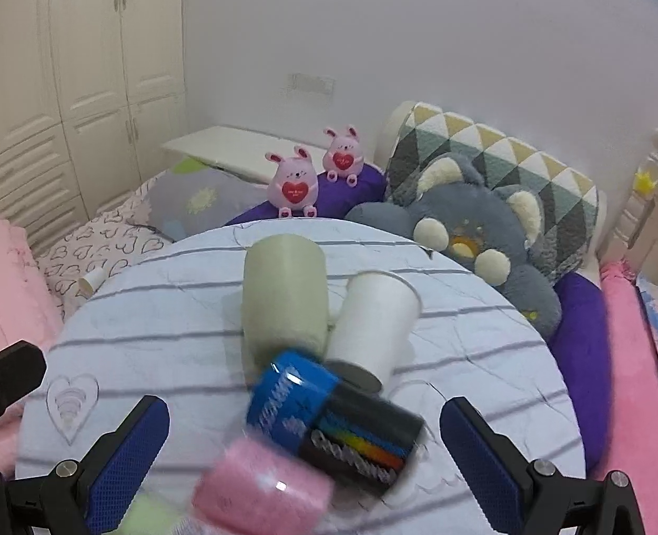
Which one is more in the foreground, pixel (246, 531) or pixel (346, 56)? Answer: pixel (246, 531)
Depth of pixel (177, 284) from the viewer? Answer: 326 millimeters
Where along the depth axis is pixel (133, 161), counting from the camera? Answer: 1588 millimeters
